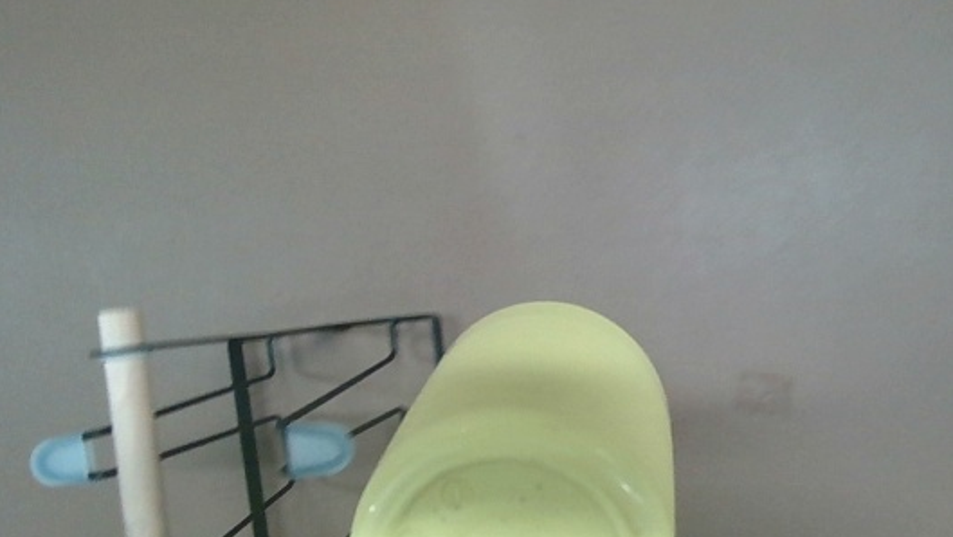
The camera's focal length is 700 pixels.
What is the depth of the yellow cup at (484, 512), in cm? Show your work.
Physical size ≈ 5.4 cm
Opposite edges: (357, 512), (672, 512)
Size in the image = 672 − 357 = 315 px
Depth = focal length × physical size ÷ size in the image = 700 × 5.4 ÷ 315 = 12.0 cm
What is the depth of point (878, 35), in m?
0.375
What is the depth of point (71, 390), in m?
0.445
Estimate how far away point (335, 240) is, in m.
0.419
